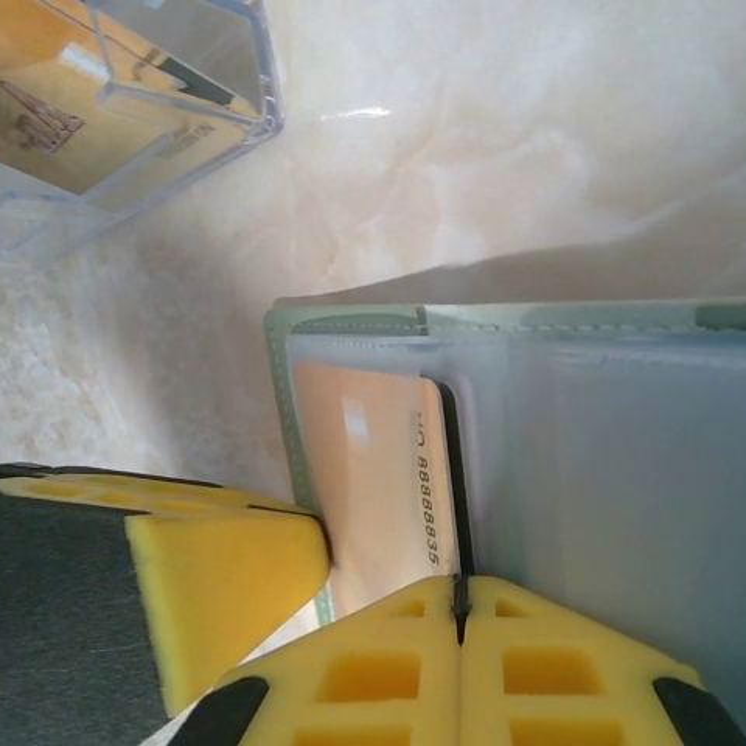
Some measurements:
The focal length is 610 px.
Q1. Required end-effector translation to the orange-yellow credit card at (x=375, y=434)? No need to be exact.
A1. Left 0.02 metres, up 0.02 metres and forward 0.03 metres.

